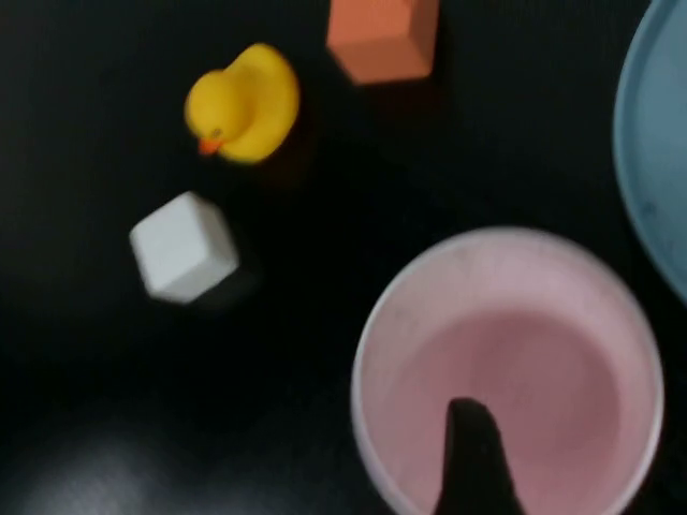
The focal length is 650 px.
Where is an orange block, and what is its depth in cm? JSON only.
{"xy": [382, 40], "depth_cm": 31.6}
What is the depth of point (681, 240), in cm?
24.8
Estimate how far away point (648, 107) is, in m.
0.268
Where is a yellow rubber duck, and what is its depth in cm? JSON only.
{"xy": [242, 106], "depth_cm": 33.2}
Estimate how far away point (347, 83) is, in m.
0.344
